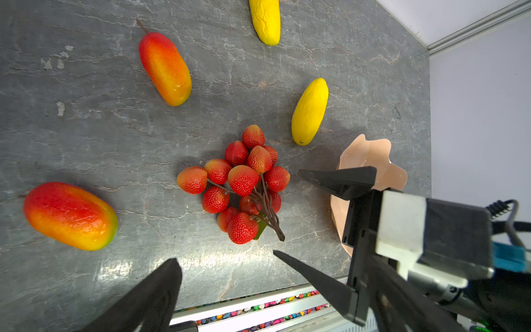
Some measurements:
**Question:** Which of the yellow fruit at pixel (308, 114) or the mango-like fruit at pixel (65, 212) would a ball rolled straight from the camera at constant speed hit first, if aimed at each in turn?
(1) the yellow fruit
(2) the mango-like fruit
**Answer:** (2)

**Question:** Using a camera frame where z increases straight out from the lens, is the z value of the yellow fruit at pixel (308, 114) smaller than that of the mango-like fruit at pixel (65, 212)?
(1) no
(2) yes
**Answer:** (1)

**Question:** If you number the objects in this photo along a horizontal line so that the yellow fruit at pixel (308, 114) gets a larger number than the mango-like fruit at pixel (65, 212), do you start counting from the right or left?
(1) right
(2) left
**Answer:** (2)

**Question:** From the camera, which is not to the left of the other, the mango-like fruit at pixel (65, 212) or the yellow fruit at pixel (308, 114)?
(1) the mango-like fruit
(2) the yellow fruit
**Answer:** (2)

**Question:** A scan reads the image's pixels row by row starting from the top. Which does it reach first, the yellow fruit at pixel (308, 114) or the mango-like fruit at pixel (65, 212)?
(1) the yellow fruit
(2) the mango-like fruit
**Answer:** (1)

